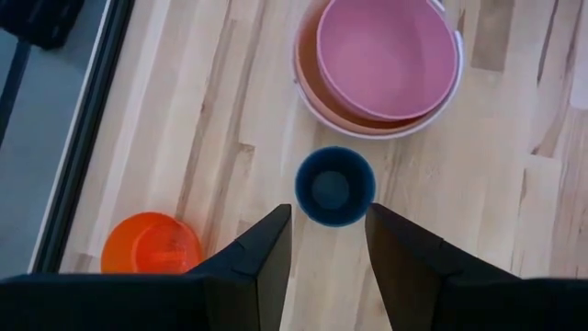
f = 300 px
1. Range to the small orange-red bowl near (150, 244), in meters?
0.401 m
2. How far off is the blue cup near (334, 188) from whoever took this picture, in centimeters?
38.2 cm
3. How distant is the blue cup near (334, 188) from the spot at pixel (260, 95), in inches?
6.5 in
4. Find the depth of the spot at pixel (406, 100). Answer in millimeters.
314 mm
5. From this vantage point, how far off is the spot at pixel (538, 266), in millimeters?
368 mm
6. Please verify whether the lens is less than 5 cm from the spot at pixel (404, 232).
nope
